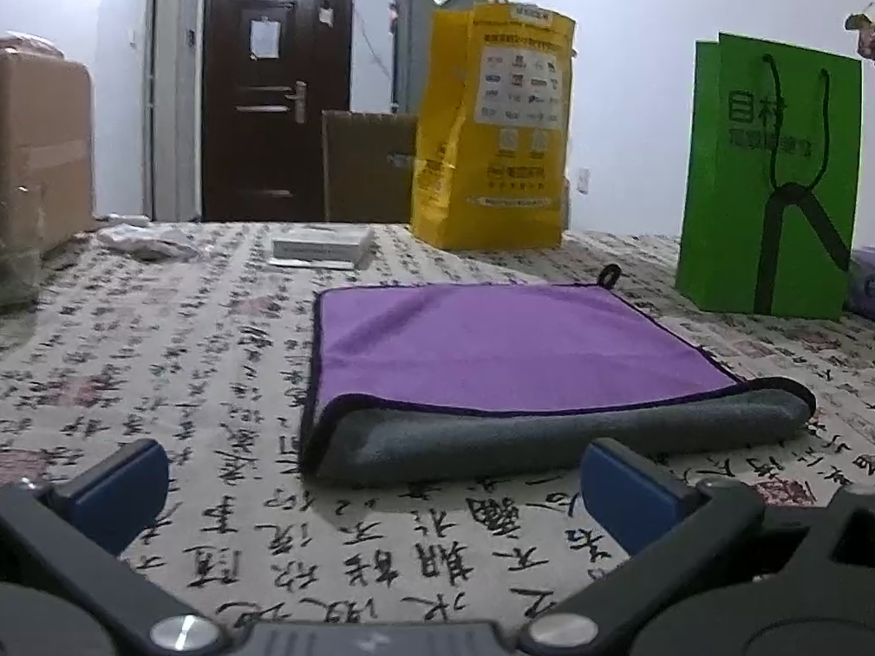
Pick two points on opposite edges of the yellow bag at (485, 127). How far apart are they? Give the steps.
Physical size ≈ 19.1 cm
Opposite edges: (418, 123), (566, 132)
Size in the image = √((566 − 418)² + (132 − 123)²) = 148 px
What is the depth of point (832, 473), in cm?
27.3
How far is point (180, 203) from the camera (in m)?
4.46
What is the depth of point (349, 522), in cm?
25.4
